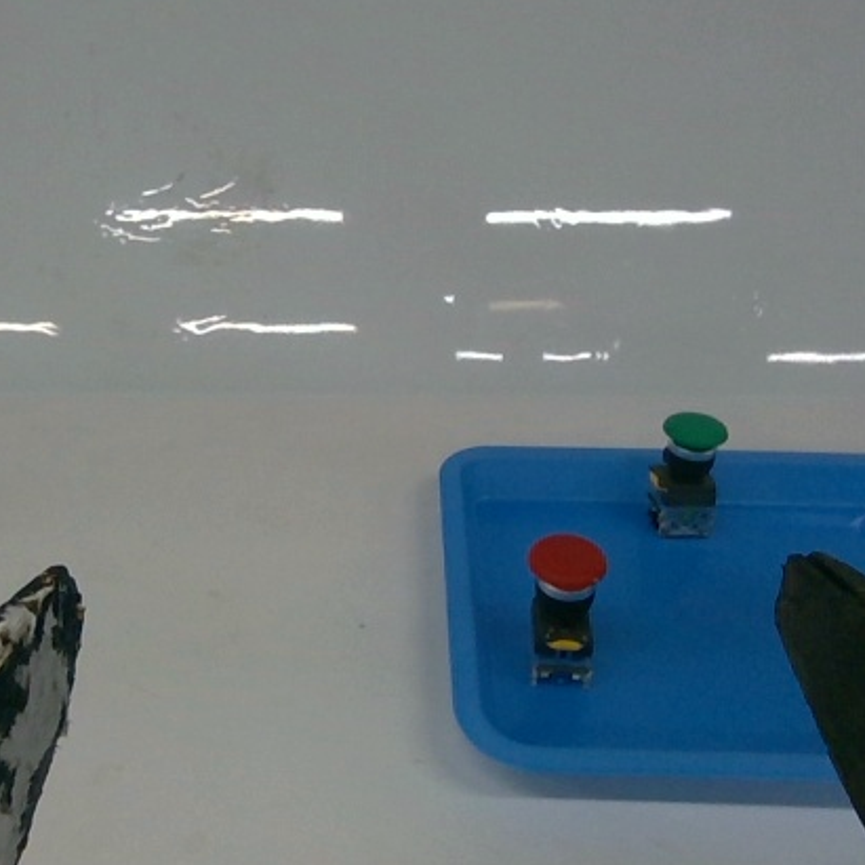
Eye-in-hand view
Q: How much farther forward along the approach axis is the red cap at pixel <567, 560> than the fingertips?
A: 24.1 centimeters.
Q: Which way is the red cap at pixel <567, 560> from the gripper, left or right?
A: Right.
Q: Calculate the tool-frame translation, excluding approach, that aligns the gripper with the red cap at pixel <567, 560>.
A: Right by 9.2 centimeters and down by 20.6 centimeters.
